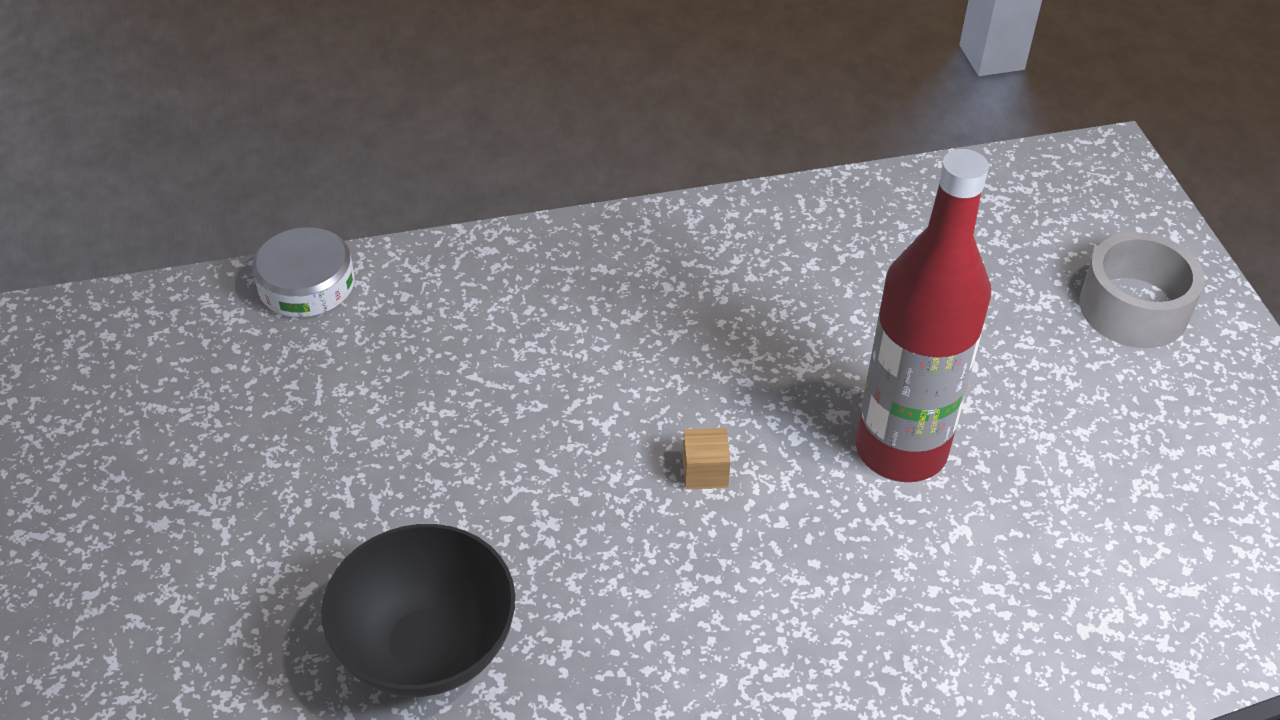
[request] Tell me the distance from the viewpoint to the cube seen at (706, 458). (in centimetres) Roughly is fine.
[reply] 116
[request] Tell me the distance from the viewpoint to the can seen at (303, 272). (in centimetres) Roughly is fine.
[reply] 129
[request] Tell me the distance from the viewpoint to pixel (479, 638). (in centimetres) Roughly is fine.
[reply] 108
